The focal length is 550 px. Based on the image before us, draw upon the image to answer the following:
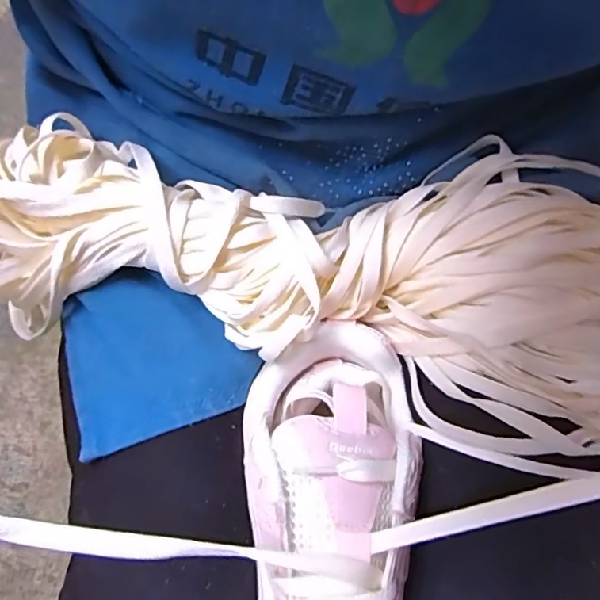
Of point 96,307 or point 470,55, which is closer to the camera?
point 470,55

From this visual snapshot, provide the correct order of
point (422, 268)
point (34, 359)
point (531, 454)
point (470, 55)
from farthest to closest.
1. point (34, 359)
2. point (422, 268)
3. point (531, 454)
4. point (470, 55)

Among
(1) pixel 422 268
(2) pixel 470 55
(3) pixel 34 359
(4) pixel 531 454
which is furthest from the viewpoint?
(3) pixel 34 359

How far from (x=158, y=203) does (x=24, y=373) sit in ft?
1.698

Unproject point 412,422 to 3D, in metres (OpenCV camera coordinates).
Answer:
(0.056, 0.060, 0.272)

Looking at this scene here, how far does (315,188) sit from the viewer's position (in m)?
0.302

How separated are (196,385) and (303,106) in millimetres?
140

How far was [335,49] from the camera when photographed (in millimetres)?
216

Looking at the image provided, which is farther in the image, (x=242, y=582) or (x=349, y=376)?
(x=349, y=376)

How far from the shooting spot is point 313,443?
24.3cm

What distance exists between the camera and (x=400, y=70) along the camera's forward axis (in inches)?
8.86

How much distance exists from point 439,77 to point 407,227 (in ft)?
0.237

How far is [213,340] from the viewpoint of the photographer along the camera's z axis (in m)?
0.284

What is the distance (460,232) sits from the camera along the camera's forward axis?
0.266 metres

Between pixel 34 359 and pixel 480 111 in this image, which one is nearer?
pixel 480 111

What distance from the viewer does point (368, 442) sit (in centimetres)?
24.8

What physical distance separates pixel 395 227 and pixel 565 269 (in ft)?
0.271

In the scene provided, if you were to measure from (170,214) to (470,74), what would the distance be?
0.147 meters

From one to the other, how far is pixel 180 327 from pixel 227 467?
7.3 centimetres

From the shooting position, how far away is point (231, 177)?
29.5 cm

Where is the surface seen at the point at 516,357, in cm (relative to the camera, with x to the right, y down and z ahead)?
(9.9, 2.6, 25.1)

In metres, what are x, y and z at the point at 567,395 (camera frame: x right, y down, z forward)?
(0.121, 0.043, 0.248)

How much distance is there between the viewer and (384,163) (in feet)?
0.976
